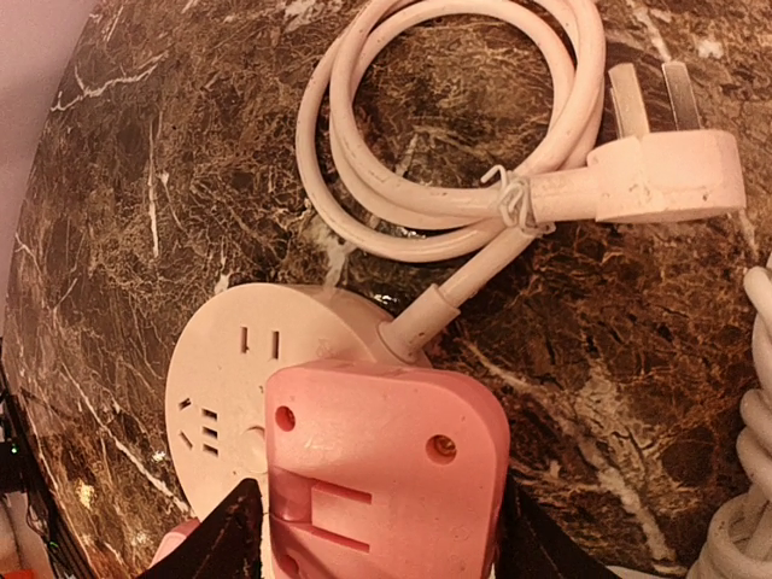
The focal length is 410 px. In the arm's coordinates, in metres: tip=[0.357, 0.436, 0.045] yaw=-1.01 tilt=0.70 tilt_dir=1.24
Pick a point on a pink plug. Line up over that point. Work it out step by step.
Pink plug: at (390, 457)
Spot straight below the gripper: (376, 500)
Offset right in the image ≈ 0.013 m
Offset up in the image ≈ 0.019 m
Image right, in the arm's axes = (cos(yaw), sin(yaw)) = (cos(-1.01), sin(-1.01)) = (0.532, -0.847)
Image up, in the arm's axes = (-sin(yaw), cos(yaw)) = (0.847, 0.532)
Move = offset right × image right + offset up × image up = 0.013 × (0.532, -0.847) + 0.019 × (0.847, 0.532) = (0.023, -0.001) m
Goal = tip + move = (0.357, 0.436) + (0.023, -0.001) = (0.380, 0.435) m
Length of the move = √(0.023² + (-0.001)²) = 0.023 m
Lined up to begin with (within 0.02 m)? 0.023 ≥ 0.02, so no
